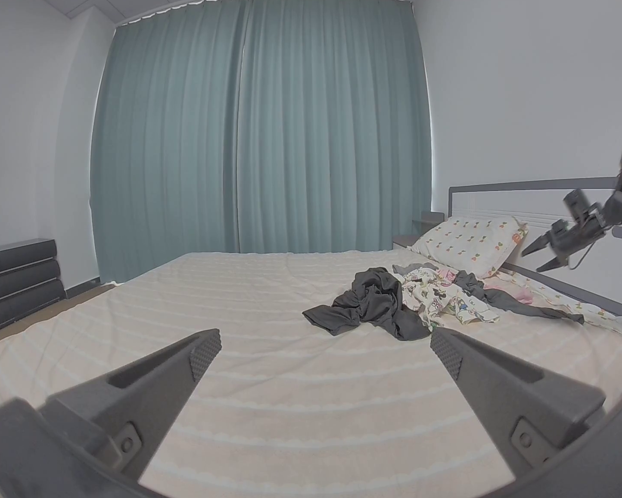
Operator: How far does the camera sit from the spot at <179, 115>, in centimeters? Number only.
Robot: 158.2
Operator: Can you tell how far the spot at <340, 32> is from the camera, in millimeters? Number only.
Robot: 1438
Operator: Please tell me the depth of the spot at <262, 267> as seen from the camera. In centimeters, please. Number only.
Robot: 124.1
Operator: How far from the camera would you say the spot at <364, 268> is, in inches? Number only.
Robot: 45.9
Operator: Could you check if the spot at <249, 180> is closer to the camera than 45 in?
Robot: No.
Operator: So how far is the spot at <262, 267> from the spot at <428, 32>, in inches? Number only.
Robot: 95.1
